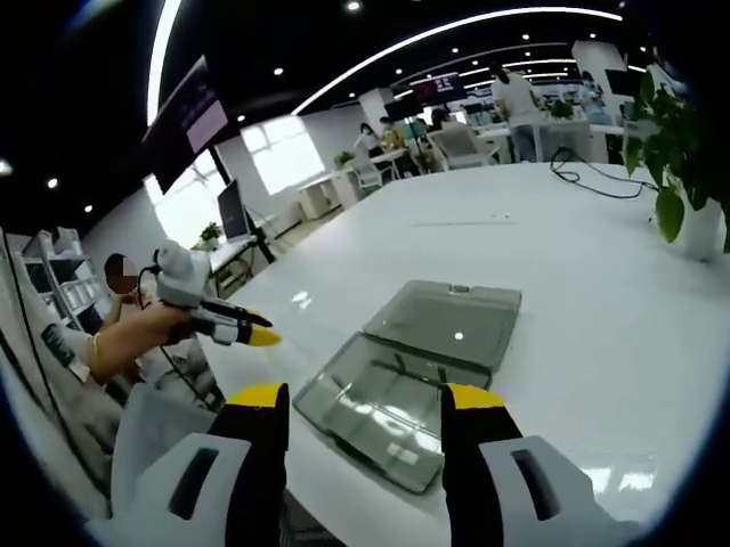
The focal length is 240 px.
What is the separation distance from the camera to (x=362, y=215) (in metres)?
0.85

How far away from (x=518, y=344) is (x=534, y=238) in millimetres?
236

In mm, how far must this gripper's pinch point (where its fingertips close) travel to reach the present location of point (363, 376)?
153

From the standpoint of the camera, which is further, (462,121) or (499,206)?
(462,121)

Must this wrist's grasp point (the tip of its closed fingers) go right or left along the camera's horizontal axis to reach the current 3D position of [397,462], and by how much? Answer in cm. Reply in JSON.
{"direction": "right", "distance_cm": 2.4}

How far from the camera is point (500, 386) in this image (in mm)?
188

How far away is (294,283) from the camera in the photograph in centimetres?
58.3

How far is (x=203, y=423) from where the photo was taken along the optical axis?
219 millimetres

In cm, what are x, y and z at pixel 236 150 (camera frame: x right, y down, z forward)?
(-266.5, -262.3, 395.5)

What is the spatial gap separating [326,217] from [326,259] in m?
4.08

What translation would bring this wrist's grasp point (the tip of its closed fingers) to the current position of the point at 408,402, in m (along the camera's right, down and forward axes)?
(0.039, 0.064, 0.091)

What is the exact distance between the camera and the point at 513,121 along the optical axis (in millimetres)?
1497

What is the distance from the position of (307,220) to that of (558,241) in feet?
16.29

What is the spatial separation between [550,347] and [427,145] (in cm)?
403.1

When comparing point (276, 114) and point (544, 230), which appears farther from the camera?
point (276, 114)

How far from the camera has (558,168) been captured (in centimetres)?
56.8

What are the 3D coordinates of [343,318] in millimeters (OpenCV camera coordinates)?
(-35, 65, 383)

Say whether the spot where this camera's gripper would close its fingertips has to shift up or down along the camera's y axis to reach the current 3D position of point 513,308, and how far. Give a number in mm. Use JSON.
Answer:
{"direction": "up", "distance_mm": 29}

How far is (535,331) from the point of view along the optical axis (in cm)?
21.7

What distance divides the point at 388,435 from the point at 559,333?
8.29 inches

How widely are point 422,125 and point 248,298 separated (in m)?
3.71

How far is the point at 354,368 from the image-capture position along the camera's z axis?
10.63 inches

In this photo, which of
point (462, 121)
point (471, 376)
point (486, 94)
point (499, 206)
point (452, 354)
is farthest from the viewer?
point (486, 94)

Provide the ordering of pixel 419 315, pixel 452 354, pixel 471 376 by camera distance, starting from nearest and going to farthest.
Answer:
pixel 471 376 → pixel 452 354 → pixel 419 315

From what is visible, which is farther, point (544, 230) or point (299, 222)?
point (299, 222)

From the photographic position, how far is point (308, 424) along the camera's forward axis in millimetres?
234

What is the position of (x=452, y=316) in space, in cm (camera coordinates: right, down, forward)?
(9.9, 4.4, 26.2)
